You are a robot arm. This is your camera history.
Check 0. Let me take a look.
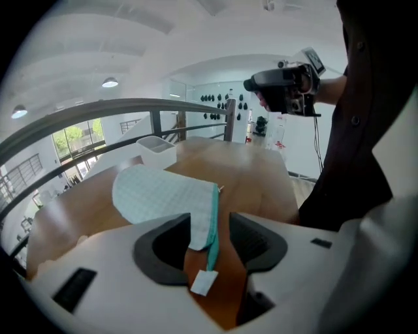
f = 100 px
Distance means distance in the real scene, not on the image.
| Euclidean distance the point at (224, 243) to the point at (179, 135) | 2.95 m |
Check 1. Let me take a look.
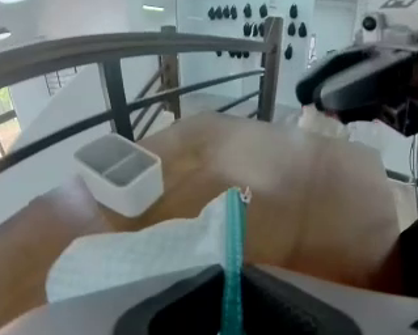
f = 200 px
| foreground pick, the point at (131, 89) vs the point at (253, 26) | the point at (131, 89) |
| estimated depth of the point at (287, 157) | 0.43 m |
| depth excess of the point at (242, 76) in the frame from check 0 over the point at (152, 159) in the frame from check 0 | 2.30 m |
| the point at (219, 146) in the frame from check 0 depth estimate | 0.59 m |
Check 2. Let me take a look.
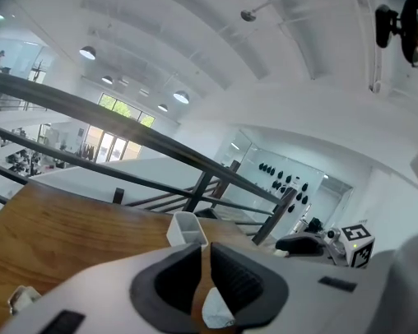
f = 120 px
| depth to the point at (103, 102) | 4.57 m |
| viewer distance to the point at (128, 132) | 0.42 m |
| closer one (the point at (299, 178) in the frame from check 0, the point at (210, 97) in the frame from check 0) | the point at (299, 178) in the frame from check 0 |
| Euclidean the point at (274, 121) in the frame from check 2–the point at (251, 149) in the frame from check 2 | 2.36 m |
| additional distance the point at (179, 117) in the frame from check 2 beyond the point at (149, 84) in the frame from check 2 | 1.28 m |
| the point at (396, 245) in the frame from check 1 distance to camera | 0.21 m |
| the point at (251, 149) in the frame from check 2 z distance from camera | 4.70 m |
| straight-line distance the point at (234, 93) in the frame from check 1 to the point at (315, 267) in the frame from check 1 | 4.38 m |
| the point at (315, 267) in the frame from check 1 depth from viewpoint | 0.21 m |
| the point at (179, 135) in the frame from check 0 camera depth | 2.74 m |
